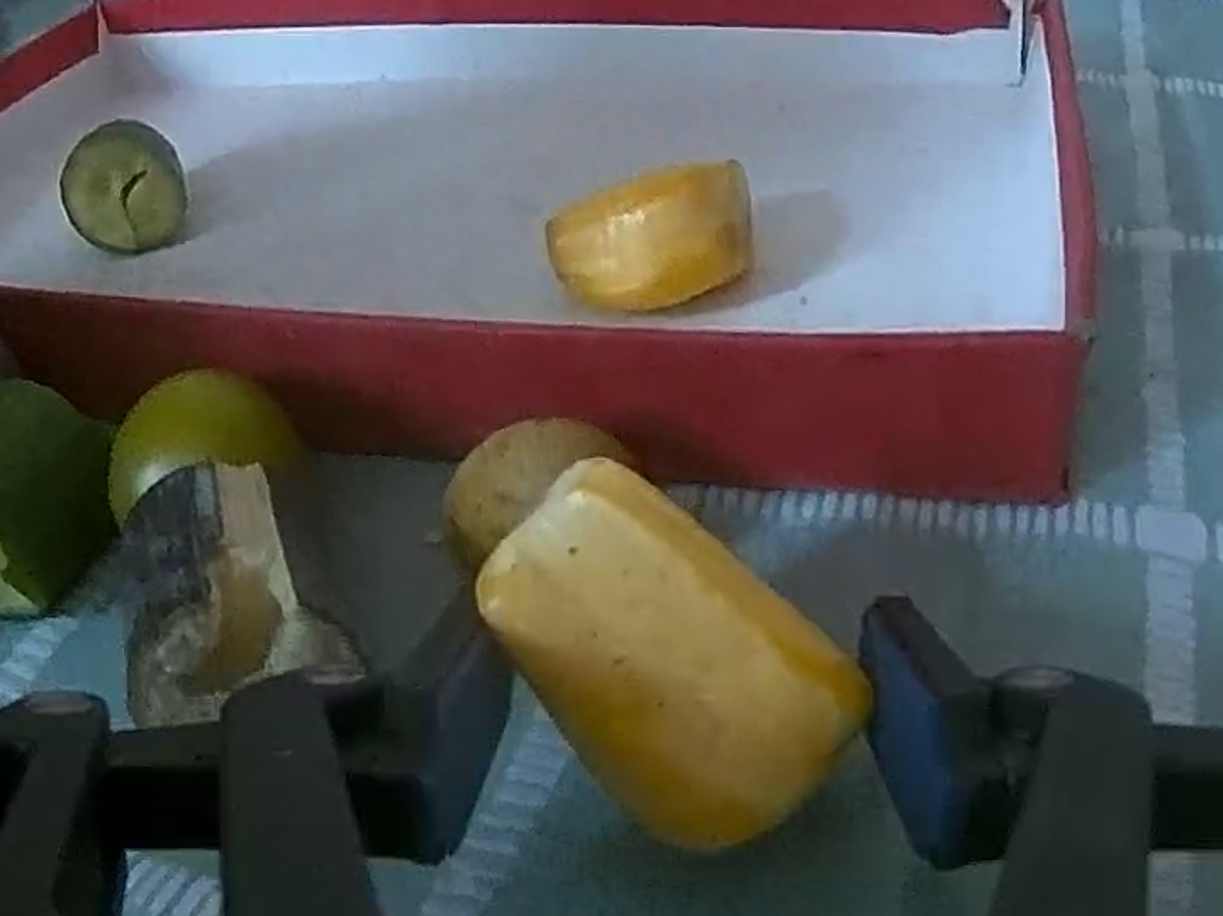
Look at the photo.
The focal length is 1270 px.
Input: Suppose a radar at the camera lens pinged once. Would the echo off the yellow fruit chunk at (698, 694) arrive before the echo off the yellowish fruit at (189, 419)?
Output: yes
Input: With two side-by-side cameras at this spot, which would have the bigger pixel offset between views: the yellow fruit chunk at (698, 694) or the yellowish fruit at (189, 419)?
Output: the yellow fruit chunk
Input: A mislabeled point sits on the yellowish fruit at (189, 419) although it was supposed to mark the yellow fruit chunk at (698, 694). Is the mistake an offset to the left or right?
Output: left
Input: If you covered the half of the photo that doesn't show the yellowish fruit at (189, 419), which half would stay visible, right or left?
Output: left
